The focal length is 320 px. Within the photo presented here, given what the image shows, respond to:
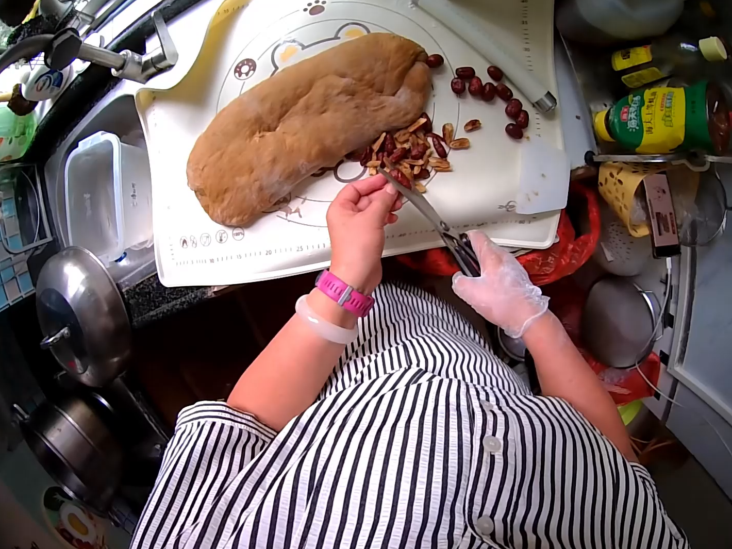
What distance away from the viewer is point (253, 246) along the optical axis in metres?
0.447

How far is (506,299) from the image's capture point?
309mm

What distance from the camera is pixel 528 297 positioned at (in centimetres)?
30.9

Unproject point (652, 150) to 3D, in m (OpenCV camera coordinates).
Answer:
(0.362, -0.169, 0.256)

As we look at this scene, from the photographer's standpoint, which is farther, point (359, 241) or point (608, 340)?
point (608, 340)

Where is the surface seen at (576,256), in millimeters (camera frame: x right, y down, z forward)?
(395, -39, 501)

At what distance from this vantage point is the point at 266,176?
0.378 meters

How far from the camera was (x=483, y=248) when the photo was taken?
345 mm

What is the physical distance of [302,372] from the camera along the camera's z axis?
308mm

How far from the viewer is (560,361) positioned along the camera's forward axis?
0.278m

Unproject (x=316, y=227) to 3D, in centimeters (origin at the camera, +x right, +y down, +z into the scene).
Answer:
(-6.9, -6.6, 43.6)

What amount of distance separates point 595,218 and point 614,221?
117mm

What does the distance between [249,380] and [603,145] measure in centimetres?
58.2

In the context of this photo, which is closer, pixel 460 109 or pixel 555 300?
pixel 460 109

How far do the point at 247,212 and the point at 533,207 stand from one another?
0.413 m

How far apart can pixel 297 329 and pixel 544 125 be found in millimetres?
443

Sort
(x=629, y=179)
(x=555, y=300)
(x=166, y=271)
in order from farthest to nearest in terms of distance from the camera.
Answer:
(x=555, y=300) > (x=166, y=271) > (x=629, y=179)

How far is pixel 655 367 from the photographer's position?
0.488 m

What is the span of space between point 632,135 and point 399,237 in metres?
0.373

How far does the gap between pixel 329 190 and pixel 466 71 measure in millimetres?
259

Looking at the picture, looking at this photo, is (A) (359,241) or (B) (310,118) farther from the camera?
(B) (310,118)

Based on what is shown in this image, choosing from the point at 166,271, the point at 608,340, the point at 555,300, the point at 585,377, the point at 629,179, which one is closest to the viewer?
the point at 585,377

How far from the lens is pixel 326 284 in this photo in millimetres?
318
